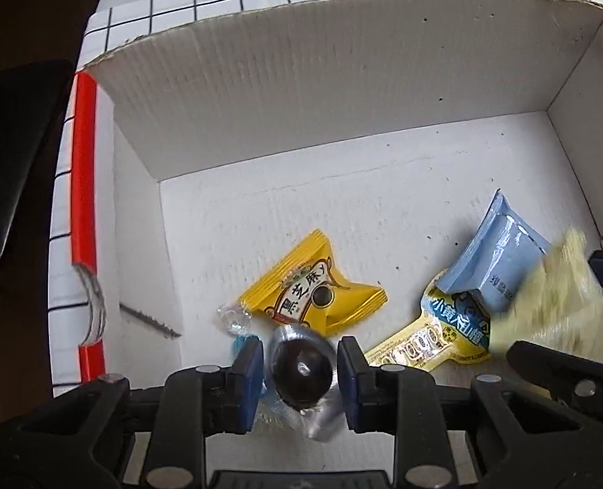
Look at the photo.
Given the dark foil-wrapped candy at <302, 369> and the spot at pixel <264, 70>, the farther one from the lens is the spot at pixel <264, 70>.
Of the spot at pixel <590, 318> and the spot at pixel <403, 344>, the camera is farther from the spot at pixel <403, 344>.
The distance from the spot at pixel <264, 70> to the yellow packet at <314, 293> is 111 mm.
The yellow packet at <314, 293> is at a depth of 213 mm.
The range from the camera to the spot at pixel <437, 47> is 205 mm.
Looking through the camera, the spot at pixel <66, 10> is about 1350 mm away.
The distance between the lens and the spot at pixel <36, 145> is 646 mm.
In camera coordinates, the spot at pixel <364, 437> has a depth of 212 mm.
